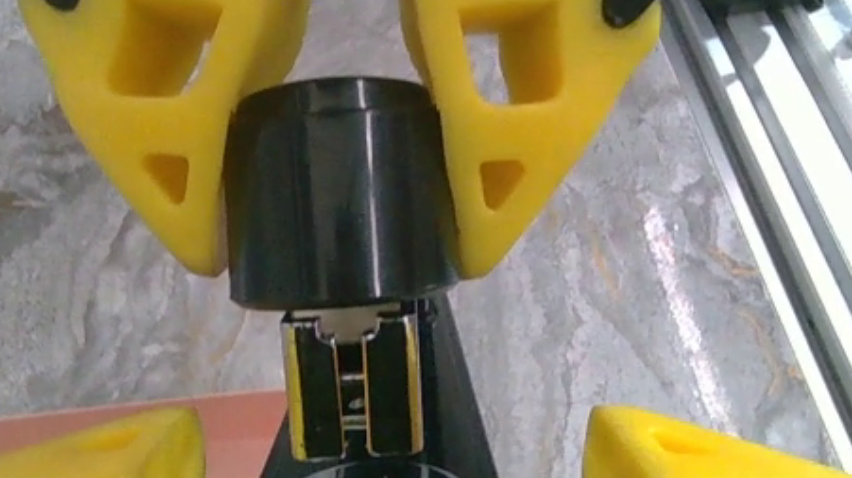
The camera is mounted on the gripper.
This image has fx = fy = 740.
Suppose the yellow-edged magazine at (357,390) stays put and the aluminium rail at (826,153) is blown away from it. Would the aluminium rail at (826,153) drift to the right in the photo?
yes
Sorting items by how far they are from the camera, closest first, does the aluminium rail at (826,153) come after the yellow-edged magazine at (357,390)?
yes
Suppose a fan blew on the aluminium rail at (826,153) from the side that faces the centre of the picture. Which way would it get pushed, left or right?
right
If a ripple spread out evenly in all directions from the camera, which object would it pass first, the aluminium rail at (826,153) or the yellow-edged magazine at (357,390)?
the yellow-edged magazine
